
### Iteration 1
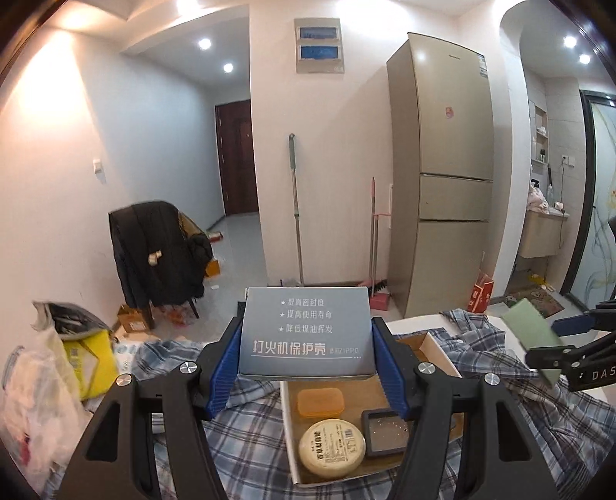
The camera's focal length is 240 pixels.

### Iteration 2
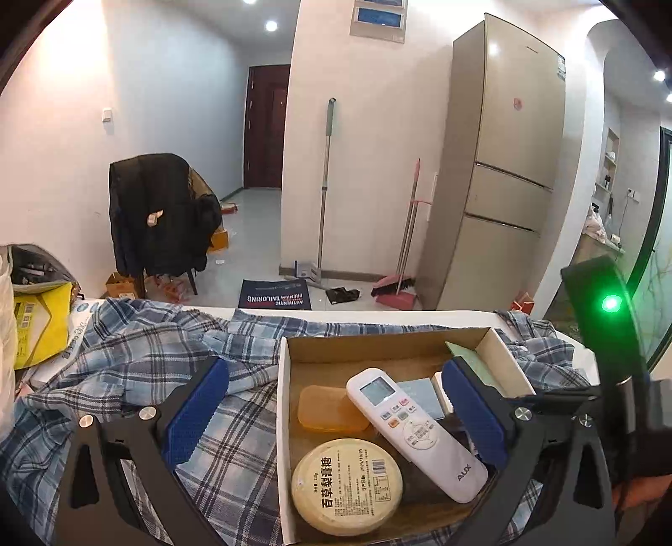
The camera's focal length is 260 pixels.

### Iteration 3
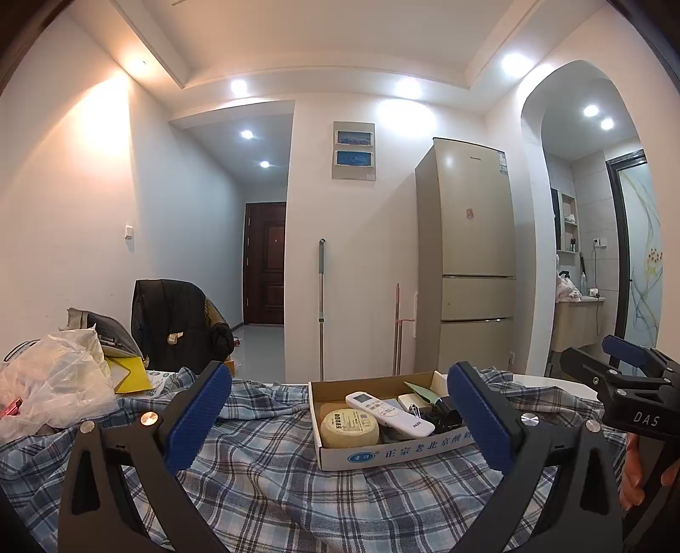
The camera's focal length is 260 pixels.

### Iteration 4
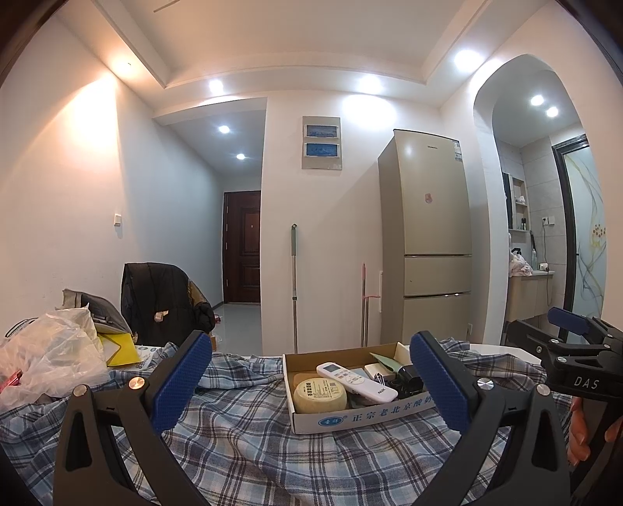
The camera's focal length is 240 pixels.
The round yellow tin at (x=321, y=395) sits 0.28 m from the camera.
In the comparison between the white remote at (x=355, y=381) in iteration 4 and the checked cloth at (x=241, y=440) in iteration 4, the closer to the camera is the checked cloth.
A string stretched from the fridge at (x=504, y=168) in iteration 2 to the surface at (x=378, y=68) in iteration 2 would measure 0.90 m.
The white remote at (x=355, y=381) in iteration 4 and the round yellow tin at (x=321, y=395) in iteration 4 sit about 0.08 m from each other.
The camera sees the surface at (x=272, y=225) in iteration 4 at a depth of 1.81 m.
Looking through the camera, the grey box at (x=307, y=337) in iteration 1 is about 0.11 m away.
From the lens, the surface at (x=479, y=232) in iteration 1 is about 1.16 m away.
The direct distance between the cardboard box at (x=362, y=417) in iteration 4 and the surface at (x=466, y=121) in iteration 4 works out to 2.24 m.
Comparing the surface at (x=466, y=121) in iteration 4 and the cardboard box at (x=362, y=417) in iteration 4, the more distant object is the surface at (x=466, y=121) in iteration 4.
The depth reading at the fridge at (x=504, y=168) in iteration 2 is 0.91 m.
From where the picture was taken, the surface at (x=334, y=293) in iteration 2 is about 1.64 m away.
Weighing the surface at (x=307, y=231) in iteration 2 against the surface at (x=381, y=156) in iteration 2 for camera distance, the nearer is the surface at (x=381, y=156) in iteration 2.
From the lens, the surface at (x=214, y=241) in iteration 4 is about 4.04 m away.
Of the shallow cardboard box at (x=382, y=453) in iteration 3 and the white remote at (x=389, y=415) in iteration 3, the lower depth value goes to the shallow cardboard box.
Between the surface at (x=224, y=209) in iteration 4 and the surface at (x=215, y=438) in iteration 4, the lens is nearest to the surface at (x=215, y=438) in iteration 4.
